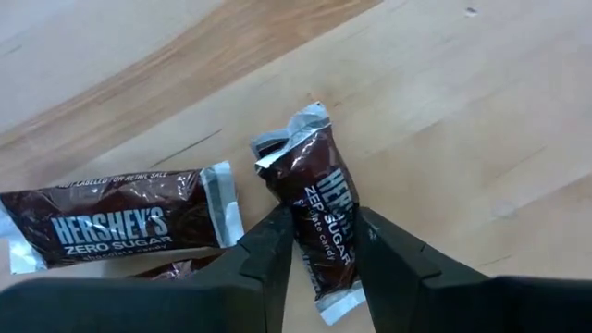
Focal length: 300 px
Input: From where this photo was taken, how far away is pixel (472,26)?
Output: Estimated at 8.0 centimeters.
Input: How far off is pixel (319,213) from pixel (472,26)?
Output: Around 6.7 centimeters, point to point.
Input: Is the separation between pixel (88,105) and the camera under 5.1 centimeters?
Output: No.
